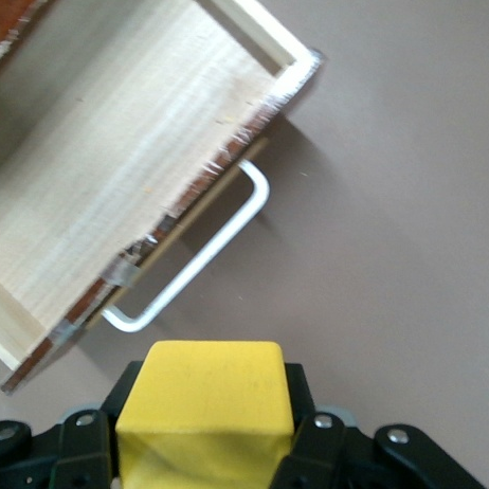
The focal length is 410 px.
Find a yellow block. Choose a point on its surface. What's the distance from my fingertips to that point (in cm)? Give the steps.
Where the fingertips would meet: at (218, 385), depth ≈ 16.4 cm
Yellow block: at (205, 419), depth ≈ 11.7 cm
Ahead = object depth − fingertip depth = 11.7 − 16.4 = -4.7 cm
Right of the fingertips ≈ 0.0 cm
Down from the fingertips ≈ -0.7 cm
Straight-line distance = √(ahead² + right² + down²) = √((-4.7)² + 0.0² + (-0.7)²) = 4.8 cm
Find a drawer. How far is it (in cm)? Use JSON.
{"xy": [140, 89], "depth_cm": 33.5}
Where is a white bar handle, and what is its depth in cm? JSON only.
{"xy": [126, 324], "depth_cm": 35.0}
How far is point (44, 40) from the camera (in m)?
0.34
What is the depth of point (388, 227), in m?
0.43
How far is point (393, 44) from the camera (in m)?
0.42
